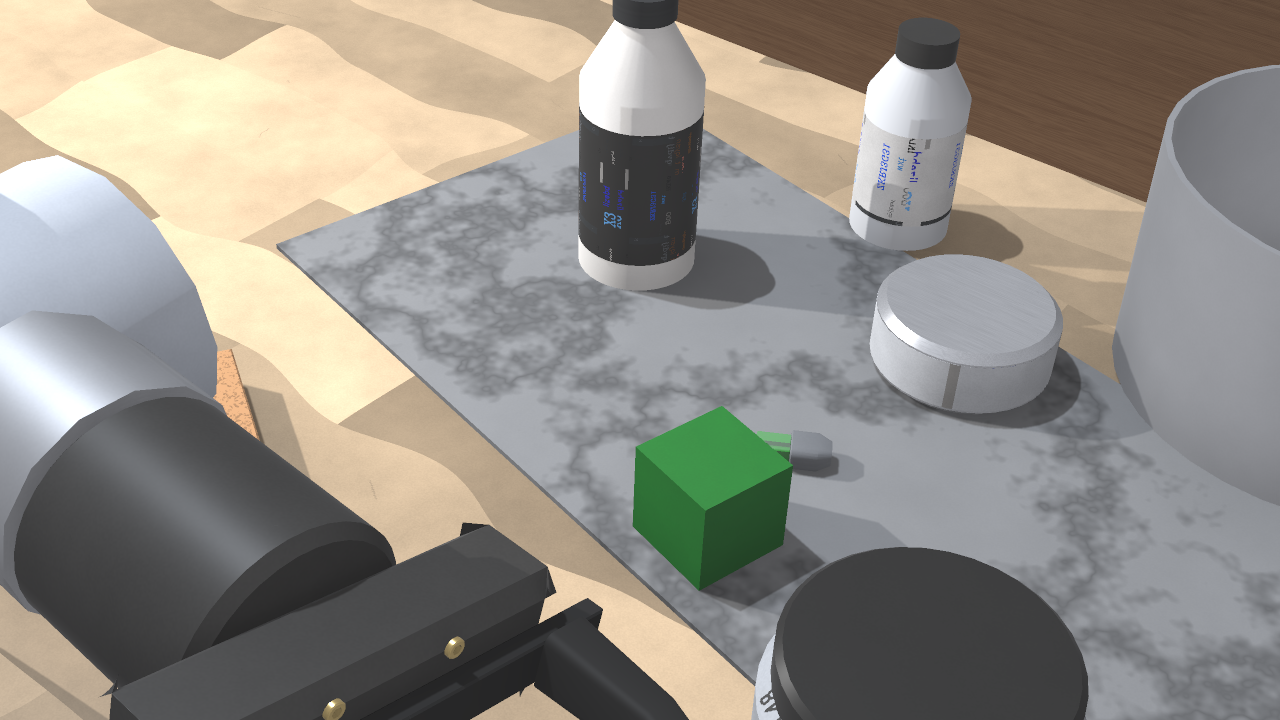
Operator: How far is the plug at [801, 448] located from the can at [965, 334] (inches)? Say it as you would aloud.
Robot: four inches
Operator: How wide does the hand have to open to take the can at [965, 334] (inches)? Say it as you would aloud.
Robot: three inches
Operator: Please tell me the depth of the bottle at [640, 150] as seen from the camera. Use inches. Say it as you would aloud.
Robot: twenty-eight inches
